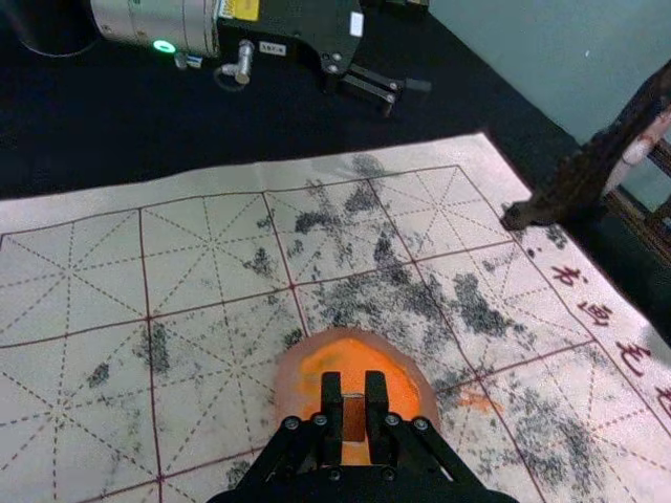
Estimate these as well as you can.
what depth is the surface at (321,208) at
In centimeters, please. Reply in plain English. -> In camera coordinates, the surface at (321,208) has a depth of 35 cm.
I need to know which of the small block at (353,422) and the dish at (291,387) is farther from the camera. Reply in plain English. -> Of the small block at (353,422) and the dish at (291,387), the more remote from the camera is the dish.
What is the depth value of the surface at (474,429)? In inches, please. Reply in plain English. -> The surface at (474,429) appears at a camera distance of 10 in.
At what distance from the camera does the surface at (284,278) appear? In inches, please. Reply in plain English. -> Seen from the camera, the surface at (284,278) lies at a depth of 12 in.
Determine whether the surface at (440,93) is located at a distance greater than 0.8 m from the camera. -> No
